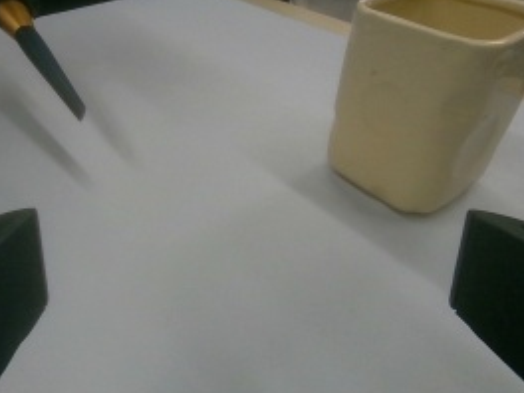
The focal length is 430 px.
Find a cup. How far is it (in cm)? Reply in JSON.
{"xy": [437, 96], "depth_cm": 20.9}
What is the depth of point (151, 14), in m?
0.55
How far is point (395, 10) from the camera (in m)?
0.25
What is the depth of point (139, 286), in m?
0.22
